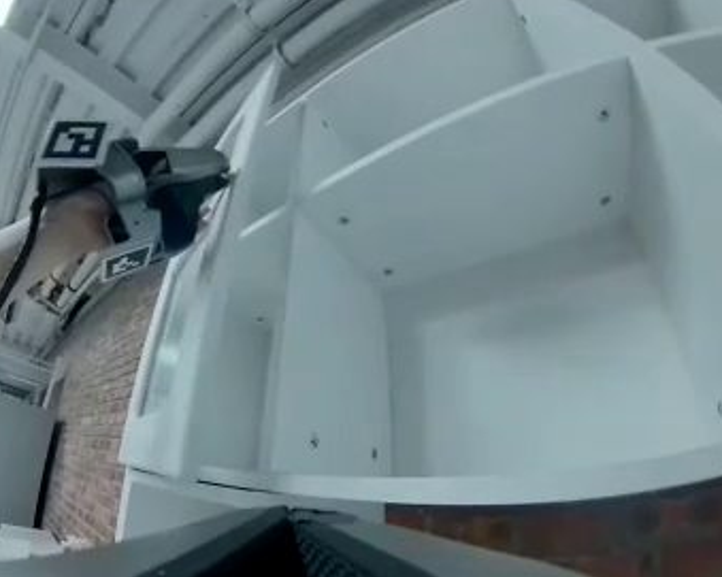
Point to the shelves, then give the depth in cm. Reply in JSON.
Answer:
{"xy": [542, 303], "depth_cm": 42.9}

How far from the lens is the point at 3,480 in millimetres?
964

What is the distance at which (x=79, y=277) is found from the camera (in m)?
1.828

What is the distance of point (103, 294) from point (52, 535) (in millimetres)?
1834

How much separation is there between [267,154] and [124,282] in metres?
1.811

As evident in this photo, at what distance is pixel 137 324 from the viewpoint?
1334 millimetres

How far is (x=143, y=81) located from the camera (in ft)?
4.220

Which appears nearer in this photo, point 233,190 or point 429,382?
point 233,190

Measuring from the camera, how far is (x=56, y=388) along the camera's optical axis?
1818 mm

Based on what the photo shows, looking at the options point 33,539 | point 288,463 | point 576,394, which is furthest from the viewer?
point 33,539

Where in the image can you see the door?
[167,358]

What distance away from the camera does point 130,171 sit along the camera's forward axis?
0.780ft

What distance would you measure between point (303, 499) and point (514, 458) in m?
0.265

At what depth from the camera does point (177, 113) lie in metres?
1.120

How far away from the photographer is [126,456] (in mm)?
315

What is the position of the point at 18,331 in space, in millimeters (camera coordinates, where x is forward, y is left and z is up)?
(2582, 4211, -328)

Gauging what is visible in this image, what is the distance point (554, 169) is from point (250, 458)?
2.107 feet

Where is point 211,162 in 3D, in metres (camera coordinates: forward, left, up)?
(0.315, 0.152, 0.140)

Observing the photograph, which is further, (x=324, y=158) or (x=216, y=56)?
(x=216, y=56)
